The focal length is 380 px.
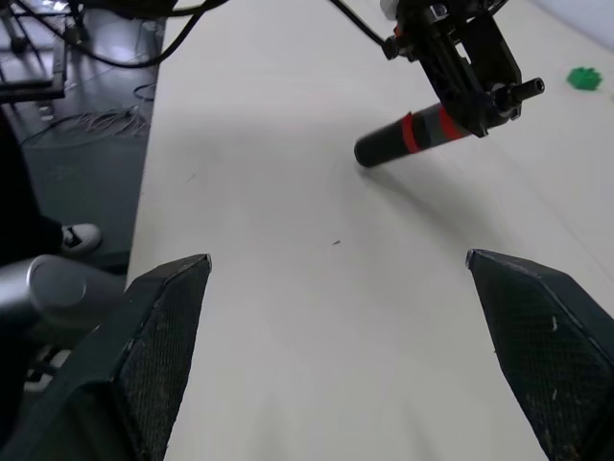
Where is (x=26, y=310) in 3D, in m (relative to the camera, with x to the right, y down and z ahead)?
(-0.270, 0.077, 0.363)

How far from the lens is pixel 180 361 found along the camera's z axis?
80mm

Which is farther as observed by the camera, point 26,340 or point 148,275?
point 26,340

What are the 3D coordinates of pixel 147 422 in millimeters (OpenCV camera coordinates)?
(-27, 33, 64)

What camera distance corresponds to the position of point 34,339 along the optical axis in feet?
1.254

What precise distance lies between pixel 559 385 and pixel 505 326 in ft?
0.062

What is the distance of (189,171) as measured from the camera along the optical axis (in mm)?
349

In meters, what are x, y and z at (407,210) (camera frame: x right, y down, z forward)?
(0.092, -0.018, 0.335)

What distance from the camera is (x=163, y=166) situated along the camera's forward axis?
0.351m

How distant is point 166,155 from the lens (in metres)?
0.363

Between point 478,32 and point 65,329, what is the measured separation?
45.4 cm

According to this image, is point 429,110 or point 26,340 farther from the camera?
point 26,340

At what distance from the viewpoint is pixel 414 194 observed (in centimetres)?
34.9

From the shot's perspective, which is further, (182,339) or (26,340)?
(26,340)

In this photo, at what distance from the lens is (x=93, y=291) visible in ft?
1.376

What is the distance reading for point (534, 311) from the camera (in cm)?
7.3

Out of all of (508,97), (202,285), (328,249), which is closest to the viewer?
(202,285)

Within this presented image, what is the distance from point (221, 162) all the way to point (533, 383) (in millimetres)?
326

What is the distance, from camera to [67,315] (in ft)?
1.272

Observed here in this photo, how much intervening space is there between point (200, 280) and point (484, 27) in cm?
24.4

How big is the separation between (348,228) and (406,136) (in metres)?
0.085

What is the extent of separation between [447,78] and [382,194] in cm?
13.2

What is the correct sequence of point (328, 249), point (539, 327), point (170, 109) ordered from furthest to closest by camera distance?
point (170, 109) > point (328, 249) > point (539, 327)
